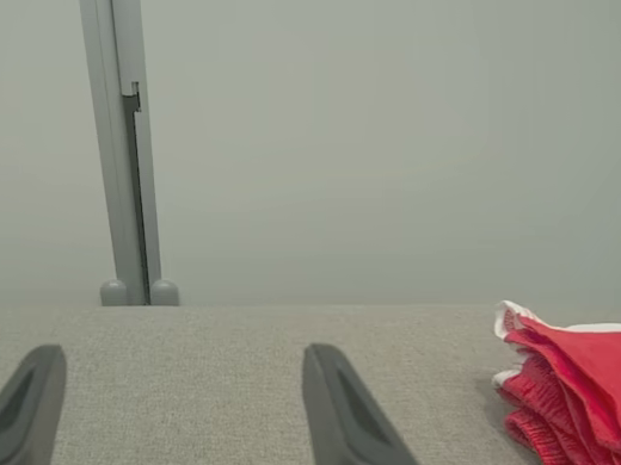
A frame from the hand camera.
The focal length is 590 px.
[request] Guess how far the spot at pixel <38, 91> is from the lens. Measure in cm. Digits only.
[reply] 68.1
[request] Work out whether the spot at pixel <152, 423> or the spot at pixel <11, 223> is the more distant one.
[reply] spot at pixel <11, 223>
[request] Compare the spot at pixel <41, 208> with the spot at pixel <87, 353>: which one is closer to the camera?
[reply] spot at pixel <87, 353>
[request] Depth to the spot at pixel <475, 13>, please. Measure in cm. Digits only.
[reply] 70.6
